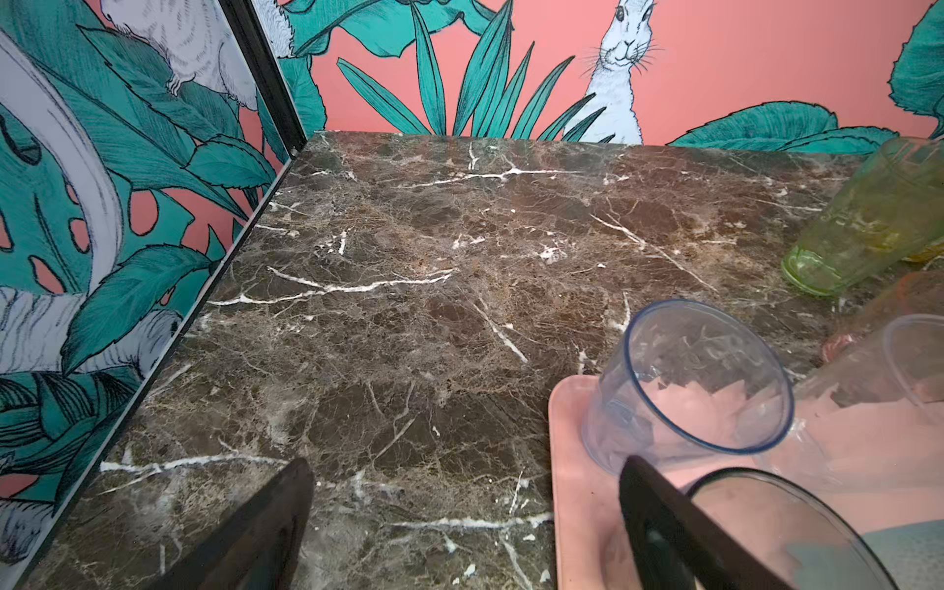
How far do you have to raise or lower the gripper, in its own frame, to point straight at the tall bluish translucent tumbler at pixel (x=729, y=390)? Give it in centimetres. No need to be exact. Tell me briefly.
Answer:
Move 6 cm down.
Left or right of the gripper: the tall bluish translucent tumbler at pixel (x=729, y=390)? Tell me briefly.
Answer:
Right!
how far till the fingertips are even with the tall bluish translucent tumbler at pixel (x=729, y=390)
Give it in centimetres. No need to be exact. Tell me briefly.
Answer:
9 cm.
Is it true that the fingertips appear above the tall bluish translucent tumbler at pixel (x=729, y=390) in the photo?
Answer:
No.
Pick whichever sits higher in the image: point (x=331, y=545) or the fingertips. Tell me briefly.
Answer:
In the image, the fingertips appear higher than point (x=331, y=545).
